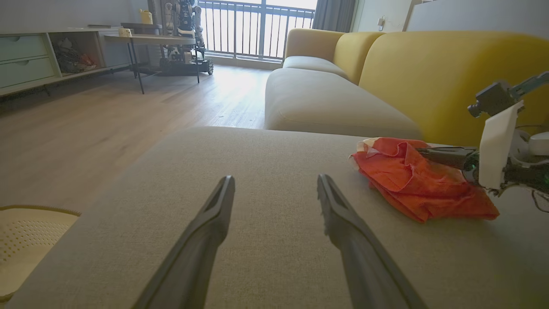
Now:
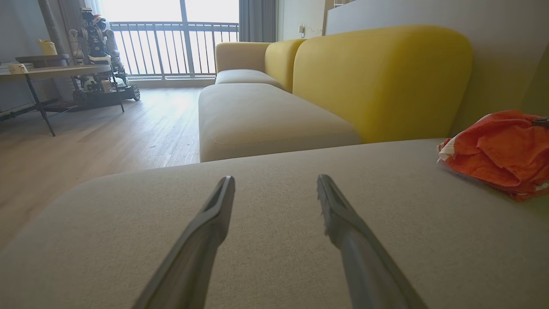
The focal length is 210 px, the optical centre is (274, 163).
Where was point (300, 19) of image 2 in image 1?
[380, 12]
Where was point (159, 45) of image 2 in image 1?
[237, 25]
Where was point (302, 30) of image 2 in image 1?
[381, 23]
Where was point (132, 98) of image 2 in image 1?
[206, 71]
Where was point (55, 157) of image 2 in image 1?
[144, 111]
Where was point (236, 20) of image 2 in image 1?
[313, 7]
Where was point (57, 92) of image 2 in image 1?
[148, 57]
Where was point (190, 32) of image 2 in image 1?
[267, 15]
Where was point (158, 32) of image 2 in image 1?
[237, 13]
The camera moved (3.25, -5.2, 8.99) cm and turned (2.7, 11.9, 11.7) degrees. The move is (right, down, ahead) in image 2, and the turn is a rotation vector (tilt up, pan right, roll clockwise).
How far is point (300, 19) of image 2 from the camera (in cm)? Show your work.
In image 1: (380, 12)
Lens distortion: small
Without the rotation = (380, 12) rotated by (-2.7, -11.9, -11.7) degrees = (300, 23)
Shift in y = 23 - 19 = 4 px, too small to triangulate
Depth ~ 229.2 cm
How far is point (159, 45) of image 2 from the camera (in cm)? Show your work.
In image 1: (237, 25)
Lens distortion: small
Without the rotation = (237, 25) rotated by (-2.7, -11.9, -11.7) degrees = (163, 44)
Shift in x = 163 - 159 = 4 px, too small to triangulate
Depth ~ 344.1 cm
